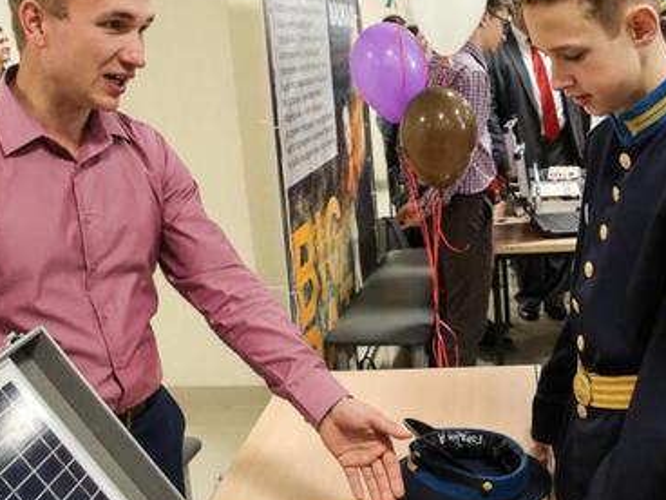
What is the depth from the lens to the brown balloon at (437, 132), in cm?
280.5
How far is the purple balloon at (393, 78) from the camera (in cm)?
300.6
